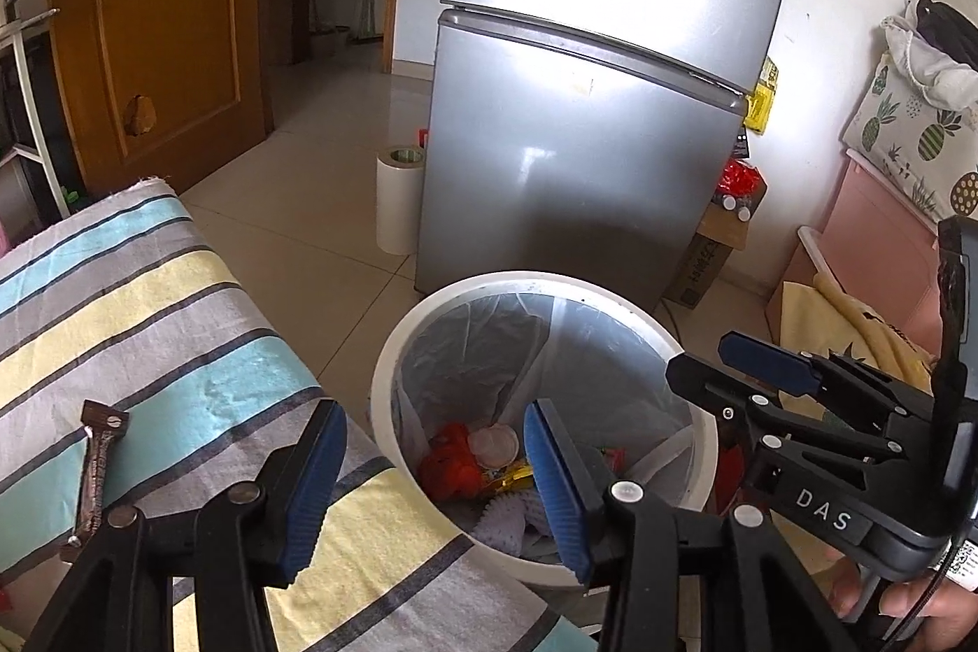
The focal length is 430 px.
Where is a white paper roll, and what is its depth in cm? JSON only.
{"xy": [399, 162], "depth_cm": 94.2}
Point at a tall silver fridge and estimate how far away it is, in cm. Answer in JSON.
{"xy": [592, 166], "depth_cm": 60.5}
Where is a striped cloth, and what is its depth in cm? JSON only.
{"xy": [115, 308], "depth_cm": 22.6}
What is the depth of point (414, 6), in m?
2.02
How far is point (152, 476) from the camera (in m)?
0.16
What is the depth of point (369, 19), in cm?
305.1
